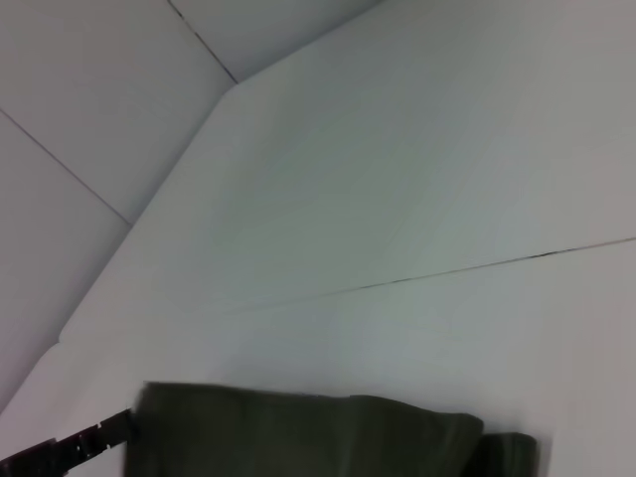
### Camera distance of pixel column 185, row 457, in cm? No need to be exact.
Roughly 46 cm.

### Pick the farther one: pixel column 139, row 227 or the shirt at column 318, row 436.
Pixel column 139, row 227.

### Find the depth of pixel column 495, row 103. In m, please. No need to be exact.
Roughly 0.54 m.

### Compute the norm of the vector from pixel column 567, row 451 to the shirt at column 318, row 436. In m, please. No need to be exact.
Roughly 0.16 m.

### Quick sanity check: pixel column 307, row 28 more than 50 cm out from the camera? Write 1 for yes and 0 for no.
1

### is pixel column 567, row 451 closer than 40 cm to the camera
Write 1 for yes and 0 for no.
1

